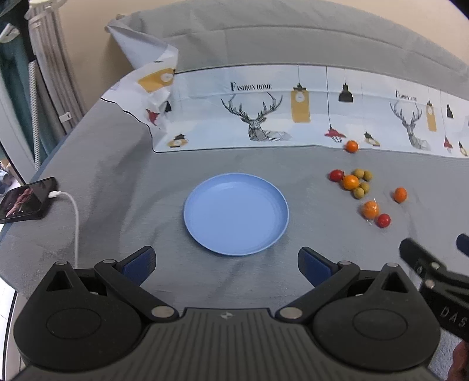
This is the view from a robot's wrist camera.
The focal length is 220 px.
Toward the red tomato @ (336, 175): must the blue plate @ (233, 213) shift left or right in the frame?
right

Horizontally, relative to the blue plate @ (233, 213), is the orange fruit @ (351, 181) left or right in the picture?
right

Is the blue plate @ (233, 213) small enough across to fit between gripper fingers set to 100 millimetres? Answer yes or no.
no

